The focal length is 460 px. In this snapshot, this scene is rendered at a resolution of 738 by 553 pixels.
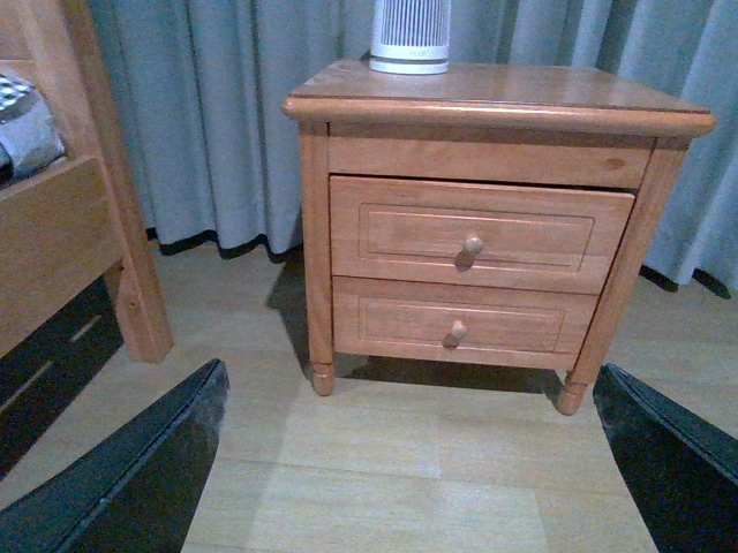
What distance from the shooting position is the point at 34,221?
0.531 metres

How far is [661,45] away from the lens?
0.811 meters

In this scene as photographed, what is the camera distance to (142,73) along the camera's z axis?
34.51 inches

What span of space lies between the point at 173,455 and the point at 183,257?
1.136 metres

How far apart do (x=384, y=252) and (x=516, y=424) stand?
35.9 cm

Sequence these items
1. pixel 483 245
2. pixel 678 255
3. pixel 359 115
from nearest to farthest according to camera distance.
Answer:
pixel 359 115 → pixel 483 245 → pixel 678 255

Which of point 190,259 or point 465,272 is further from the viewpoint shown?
point 190,259

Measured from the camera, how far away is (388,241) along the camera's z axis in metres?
0.580

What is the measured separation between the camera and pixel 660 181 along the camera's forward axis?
1.667 feet

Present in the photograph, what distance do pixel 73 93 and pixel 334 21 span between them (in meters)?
0.458

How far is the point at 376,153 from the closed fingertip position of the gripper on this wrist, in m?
0.449

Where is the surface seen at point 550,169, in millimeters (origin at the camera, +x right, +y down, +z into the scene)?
(204, -127, 514)

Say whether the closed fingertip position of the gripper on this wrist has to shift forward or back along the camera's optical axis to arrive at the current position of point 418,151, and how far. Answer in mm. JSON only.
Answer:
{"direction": "forward", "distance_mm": 410}

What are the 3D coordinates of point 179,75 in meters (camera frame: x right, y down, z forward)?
(-0.389, -0.428, 0.940)

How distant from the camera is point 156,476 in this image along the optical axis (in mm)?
73

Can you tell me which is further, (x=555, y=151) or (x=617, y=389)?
(x=555, y=151)

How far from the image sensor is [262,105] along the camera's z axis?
35.75 inches

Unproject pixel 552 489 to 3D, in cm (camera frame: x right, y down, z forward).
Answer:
(25.2, 28.1, 62.4)

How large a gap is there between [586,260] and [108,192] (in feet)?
2.106

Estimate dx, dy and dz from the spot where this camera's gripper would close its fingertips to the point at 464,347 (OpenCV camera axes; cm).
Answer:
(12.8, 7.1, 55.7)

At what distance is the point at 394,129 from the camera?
50.0cm

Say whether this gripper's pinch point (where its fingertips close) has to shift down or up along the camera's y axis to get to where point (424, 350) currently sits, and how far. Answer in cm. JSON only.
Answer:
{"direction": "down", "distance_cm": 7.7}

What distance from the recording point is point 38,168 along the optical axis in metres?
0.556

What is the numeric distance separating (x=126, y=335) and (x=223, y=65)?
0.541m

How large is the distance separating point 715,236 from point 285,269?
0.981 m

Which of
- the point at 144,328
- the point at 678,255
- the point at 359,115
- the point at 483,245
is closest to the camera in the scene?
the point at 359,115
